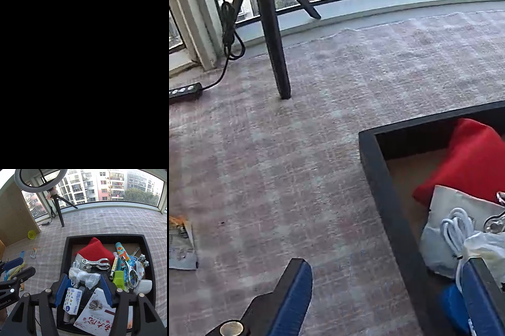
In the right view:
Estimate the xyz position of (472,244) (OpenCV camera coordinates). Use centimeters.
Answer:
(9.9, 5.7, 21.9)

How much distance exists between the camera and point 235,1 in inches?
13.65

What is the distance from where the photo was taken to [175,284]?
28.3 cm

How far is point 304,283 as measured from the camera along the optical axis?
0.107 metres

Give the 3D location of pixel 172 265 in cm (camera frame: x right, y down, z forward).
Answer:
(-17.3, 9.6, 29.2)

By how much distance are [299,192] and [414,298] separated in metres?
0.152

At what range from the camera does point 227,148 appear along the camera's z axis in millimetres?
365

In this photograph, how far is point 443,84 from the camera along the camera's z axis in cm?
39.5

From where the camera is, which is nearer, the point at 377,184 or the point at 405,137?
the point at 377,184

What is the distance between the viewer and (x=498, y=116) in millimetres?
320

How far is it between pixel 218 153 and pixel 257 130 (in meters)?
0.054

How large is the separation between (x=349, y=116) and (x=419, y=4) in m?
0.277

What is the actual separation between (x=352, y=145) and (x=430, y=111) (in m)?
0.105

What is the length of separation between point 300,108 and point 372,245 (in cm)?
18.9

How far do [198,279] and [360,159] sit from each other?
20.7 cm

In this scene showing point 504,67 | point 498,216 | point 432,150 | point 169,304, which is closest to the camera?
point 498,216

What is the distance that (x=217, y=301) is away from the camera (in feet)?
0.895

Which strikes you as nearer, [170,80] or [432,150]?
[432,150]

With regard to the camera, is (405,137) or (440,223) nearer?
(440,223)

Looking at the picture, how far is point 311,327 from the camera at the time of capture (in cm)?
25.6

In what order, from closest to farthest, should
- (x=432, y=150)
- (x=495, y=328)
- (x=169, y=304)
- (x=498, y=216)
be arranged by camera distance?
1. (x=495, y=328)
2. (x=498, y=216)
3. (x=169, y=304)
4. (x=432, y=150)

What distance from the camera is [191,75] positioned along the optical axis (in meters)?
0.443

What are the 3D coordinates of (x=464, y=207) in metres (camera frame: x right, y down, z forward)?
(0.107, 0.033, 0.258)
